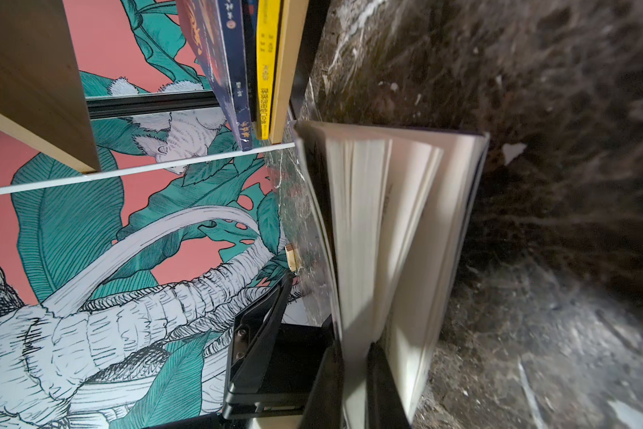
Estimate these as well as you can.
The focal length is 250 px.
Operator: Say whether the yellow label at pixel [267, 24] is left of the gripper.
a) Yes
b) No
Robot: a
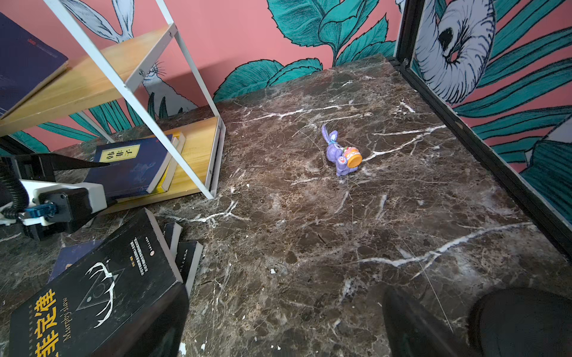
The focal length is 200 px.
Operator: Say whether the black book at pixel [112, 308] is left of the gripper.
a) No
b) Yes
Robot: b
